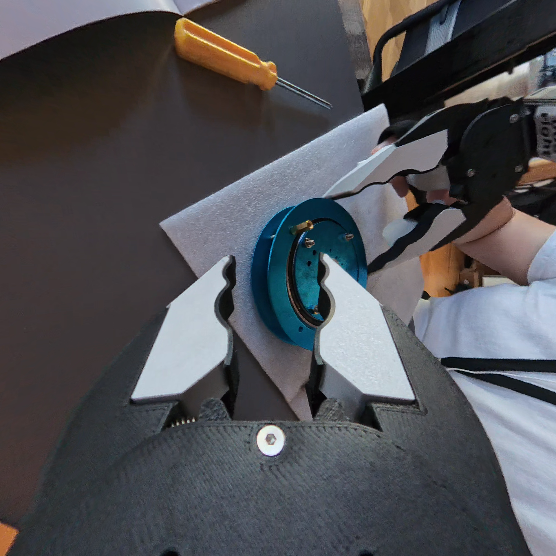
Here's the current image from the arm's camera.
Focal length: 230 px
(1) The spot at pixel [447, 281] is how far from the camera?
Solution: 277.2 centimetres
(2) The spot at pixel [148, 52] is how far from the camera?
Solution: 12.9 centimetres
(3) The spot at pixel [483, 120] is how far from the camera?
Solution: 17.4 centimetres
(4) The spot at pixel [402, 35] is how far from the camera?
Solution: 177.3 centimetres
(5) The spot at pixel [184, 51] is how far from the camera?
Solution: 13.3 centimetres
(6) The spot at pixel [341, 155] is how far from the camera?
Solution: 23.6 centimetres
